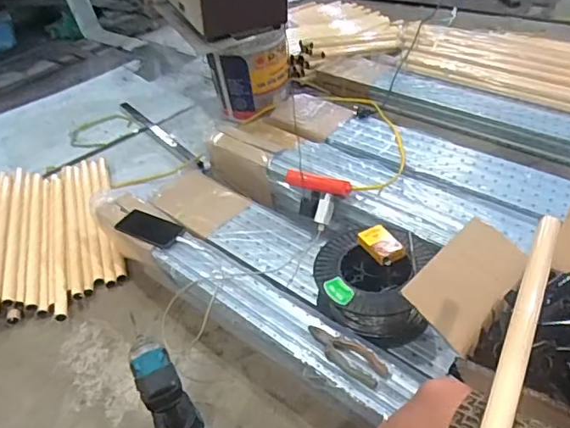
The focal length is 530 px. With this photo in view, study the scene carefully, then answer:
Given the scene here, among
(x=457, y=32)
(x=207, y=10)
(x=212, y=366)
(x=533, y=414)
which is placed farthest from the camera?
(x=457, y=32)

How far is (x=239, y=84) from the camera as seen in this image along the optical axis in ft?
5.723

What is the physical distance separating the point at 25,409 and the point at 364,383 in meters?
0.696

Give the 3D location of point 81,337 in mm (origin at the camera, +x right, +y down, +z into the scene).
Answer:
(-455, 277, 1208)

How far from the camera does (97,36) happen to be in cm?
258.3

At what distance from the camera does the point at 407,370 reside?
0.891m

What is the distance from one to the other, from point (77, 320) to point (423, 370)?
784 millimetres

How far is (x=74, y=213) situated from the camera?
1.529m

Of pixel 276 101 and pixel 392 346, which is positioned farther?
pixel 276 101

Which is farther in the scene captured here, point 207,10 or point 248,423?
point 207,10

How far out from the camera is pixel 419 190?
1346 mm

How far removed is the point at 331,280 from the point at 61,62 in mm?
1934

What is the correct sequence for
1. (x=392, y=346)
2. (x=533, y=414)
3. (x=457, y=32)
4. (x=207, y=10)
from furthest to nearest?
(x=457, y=32) → (x=207, y=10) → (x=392, y=346) → (x=533, y=414)

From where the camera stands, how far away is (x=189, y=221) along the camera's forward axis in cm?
135.3

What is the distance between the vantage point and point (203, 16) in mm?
1499

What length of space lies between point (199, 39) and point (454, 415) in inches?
53.47

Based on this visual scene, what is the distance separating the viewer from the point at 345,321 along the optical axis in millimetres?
1019

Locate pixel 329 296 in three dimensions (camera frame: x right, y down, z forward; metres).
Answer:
(0.084, 0.155, 0.999)

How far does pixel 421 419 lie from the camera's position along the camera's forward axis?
54.7 cm

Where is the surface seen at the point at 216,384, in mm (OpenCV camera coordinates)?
(-138, 347, 1084)

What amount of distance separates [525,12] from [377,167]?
145.7 cm

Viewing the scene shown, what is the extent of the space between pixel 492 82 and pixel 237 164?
849 millimetres

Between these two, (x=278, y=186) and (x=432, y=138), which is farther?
(x=432, y=138)
